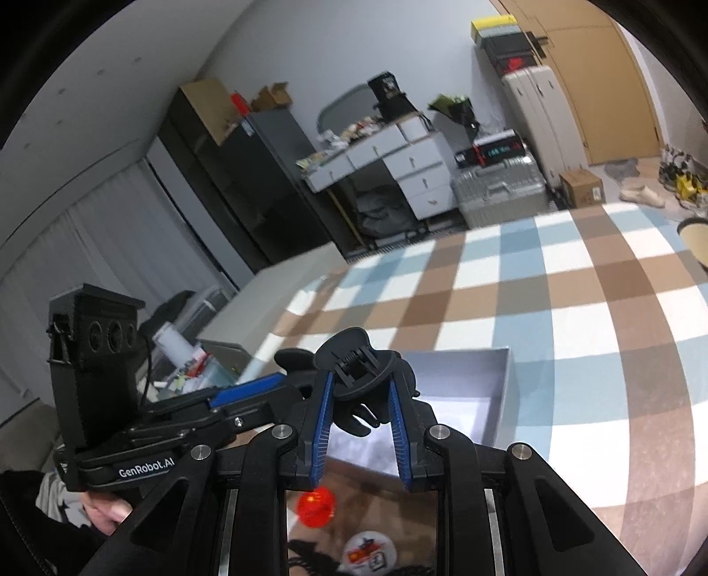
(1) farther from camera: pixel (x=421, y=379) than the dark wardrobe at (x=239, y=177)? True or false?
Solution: false
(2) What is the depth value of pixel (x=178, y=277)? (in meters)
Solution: ~2.762 m
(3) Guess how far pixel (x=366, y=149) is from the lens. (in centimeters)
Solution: ~145.9 cm
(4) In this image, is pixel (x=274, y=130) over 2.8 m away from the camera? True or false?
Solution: false
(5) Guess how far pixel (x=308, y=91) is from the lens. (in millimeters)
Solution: ~1682 mm
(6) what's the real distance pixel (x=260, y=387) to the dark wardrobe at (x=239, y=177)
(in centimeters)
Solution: ~234.0 cm
